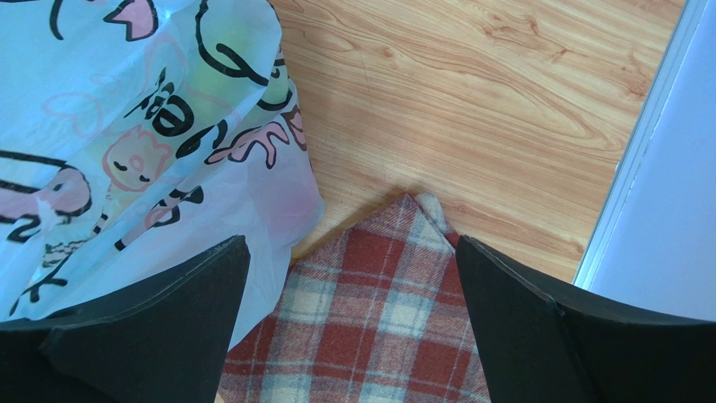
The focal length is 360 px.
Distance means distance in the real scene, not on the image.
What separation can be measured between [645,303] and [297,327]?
0.325 m

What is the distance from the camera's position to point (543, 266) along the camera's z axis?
0.370m

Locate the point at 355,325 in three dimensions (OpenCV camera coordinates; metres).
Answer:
(0.002, 0.114, 0.329)

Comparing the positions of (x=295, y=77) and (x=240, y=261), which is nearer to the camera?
(x=240, y=261)

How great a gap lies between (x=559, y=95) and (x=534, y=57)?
0.147 ft

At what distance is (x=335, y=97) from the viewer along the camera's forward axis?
31.9cm

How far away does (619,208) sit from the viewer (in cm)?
37.4

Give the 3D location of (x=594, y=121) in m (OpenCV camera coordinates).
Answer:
(0.240, -0.078, 0.355)

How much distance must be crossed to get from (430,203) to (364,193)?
6.1 centimetres

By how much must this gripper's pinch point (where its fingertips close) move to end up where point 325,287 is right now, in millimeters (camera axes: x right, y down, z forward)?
(-24, 59, 168)

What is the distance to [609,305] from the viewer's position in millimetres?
77

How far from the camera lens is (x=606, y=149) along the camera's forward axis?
361mm

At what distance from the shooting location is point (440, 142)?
337mm

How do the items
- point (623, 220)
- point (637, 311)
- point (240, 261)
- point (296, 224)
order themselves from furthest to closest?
point (623, 220), point (296, 224), point (240, 261), point (637, 311)

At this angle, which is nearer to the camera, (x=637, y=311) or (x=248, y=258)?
(x=637, y=311)

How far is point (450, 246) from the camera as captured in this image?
1.040 ft

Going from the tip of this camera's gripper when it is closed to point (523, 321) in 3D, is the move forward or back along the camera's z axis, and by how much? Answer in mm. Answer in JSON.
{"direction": "back", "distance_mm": 59}

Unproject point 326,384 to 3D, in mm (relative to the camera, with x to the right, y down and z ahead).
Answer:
(-25, 167, 327)

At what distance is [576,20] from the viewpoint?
337 millimetres

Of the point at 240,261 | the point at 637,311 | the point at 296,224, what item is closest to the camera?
the point at 637,311

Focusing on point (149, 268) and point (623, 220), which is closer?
point (149, 268)

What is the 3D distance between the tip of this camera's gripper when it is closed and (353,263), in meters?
0.171

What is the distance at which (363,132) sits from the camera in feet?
1.071

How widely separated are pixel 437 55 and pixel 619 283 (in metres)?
0.292

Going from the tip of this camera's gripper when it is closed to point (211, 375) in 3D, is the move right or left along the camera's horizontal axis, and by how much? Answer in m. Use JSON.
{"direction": "left", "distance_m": 0.043}

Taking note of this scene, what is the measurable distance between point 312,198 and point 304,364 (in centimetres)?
15.2

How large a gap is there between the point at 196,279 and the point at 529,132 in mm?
339
